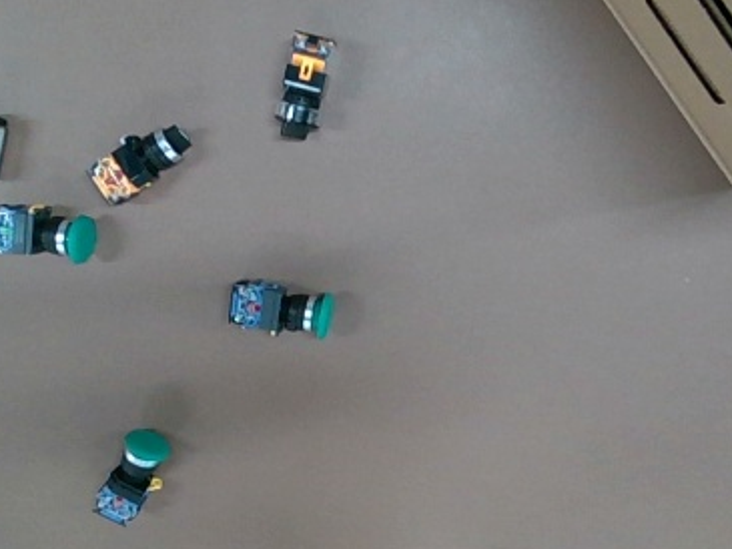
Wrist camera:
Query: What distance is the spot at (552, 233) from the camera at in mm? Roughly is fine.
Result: roughly 620 mm
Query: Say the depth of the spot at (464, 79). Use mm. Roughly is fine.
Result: roughly 602 mm
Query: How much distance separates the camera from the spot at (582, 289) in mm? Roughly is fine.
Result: roughly 627 mm
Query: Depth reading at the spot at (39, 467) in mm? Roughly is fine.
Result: roughly 677 mm
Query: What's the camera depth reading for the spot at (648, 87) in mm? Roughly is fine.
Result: roughly 596 mm
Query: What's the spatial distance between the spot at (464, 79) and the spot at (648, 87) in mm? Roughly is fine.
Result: roughly 142 mm
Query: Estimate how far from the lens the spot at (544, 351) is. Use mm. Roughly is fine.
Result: roughly 637 mm
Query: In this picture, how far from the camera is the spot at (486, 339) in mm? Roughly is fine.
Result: roughly 638 mm
